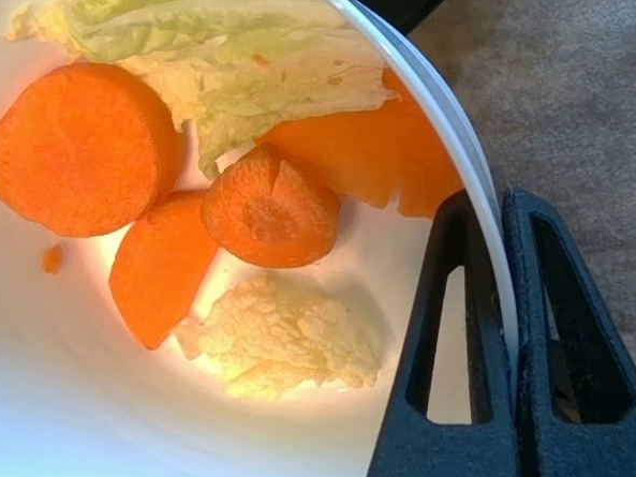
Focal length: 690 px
**Question:** Tell me if pixel <580, 183> is nearer to the camera than 70 in. (Y/N)
**Answer:** Y

**Question:** Given pixel <410, 5> and pixel <507, 70>, return the one closer to the camera.
**Answer:** Pixel <410, 5> is closer to the camera.

**Question:** What is the distance between the camera and pixel <592, 1>? Round it.
**Answer:** Roughly 26 in from the viewpoint.

**Question:** I want to know how far pixel <410, 5> is from pixel <580, 183>. Round it.
**Answer:** It's about 19 in.

**Question:** When you look at this photo, can you tell me which of the two, pixel <590, 120> or pixel <189, 60>, is positioned farther away from the camera that took it?
**Answer:** Farther: pixel <590, 120>

**Question:** how far away is pixel <616, 158> from the camera in this shot
Round it.
**Answer:** 27 in from the camera.

**Question:** Measure pixel <507, 70> to pixel <616, 158>, straight line. Round it.
**Answer:** About 6 in apart.

